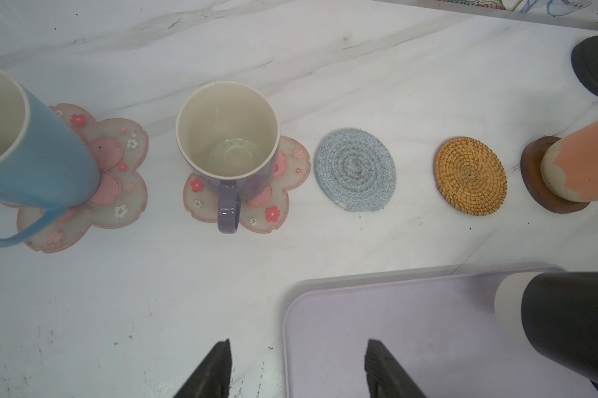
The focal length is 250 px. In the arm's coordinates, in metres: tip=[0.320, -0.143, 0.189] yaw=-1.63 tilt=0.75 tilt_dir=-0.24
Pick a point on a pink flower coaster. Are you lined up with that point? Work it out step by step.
Pink flower coaster: at (129, 153)
Spot straight below the gripper: (273, 312)
Error right in the image ~ -0.165 m
Error up in the image ~ 0.163 m
Image right, in the arm's axes = (cos(yaw), sin(yaw)) = (cos(-1.63), sin(-1.63)) = (-0.059, -0.998)
Image up, in the arm's axes = (-sin(yaw), cos(yaw)) = (0.998, -0.059)
Move = error right * image right + error up * image up = -0.165 * (-0.059, -0.998) + 0.163 * (0.998, -0.059) = (0.172, 0.155) m
Goal = tip + move = (0.320, -0.143) + (0.172, 0.155) = (0.492, 0.012) m
Distance to move = sqrt(0.172**2 + 0.155**2) = 0.232 m
Lined up (within 0.02 m)? 0.232 >= 0.02, so no
